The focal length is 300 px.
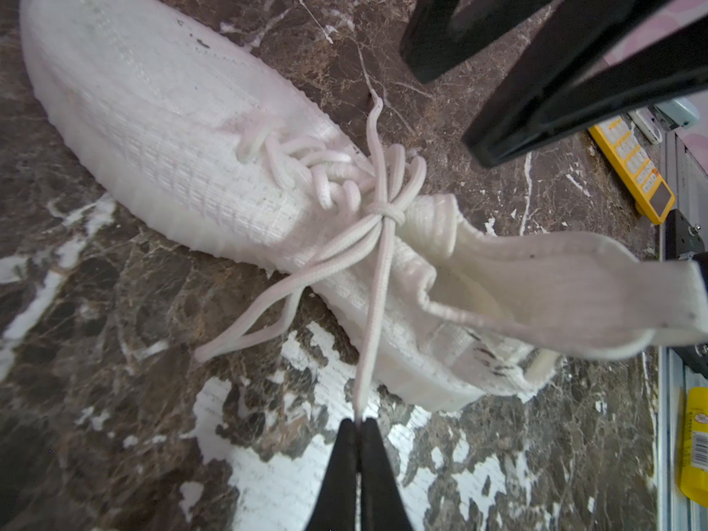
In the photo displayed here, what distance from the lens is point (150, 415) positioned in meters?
0.113

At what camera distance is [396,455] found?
5.91 inches

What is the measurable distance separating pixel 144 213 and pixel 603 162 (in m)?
0.453

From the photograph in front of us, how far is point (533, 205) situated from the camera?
0.260m

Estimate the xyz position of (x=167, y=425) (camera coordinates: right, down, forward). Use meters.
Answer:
(-0.071, 0.057, 0.114)

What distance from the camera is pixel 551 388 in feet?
0.696

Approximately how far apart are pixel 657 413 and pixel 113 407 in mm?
399

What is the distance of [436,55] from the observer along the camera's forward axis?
0.089m

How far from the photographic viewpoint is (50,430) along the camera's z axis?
100mm

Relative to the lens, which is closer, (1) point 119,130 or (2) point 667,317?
(2) point 667,317

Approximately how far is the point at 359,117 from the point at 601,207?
29.0 cm

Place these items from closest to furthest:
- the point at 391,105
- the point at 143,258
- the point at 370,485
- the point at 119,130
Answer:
the point at 370,485 < the point at 119,130 < the point at 143,258 < the point at 391,105

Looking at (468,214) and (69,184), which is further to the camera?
(468,214)

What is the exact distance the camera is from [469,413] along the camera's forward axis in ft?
0.577

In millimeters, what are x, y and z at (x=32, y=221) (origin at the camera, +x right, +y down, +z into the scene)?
(-120, -15, 112)

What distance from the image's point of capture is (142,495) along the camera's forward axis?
106 mm

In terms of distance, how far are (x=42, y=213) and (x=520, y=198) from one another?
0.298 metres
